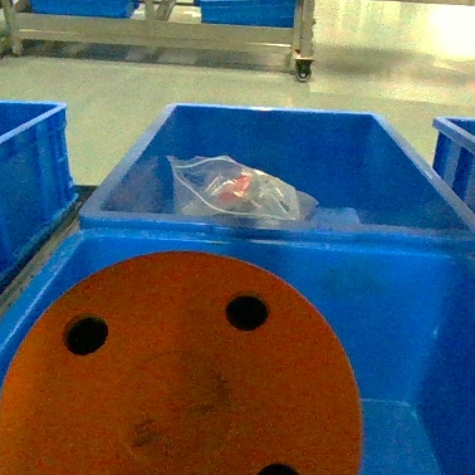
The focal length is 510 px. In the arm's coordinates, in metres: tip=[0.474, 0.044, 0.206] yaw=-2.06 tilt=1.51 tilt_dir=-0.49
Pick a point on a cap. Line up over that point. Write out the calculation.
Cap: pixel (180, 415)
Spot straight below the gripper: below the picture
Error right in the picture ≈ -0.016 m
Error up in the picture ≈ -0.027 m, ignoring height (the point only appears above the landing spot because of the viewpoint)
Picture right, in the arm's axes = (cos(yaw), sin(yaw)) = (cos(-2.06), sin(-2.06)) = (-0.470, -0.883)
Picture up, in the arm's axes = (-sin(yaw), cos(yaw)) = (0.883, -0.470)
Move = error right * picture right + error up * picture up = -0.016 * (-0.470, -0.883) + (-0.027) * (0.883, -0.470) = (-0.016, 0.027) m
Goal = tip + move = (0.474, 0.044) + (-0.016, 0.027) = (0.458, 0.071) m
Distance to move = sqrt((-0.016)^2 + 0.027^2) = 0.031 m
Lined up already (within 0.02 m)? 0.031 >= 0.02, so no
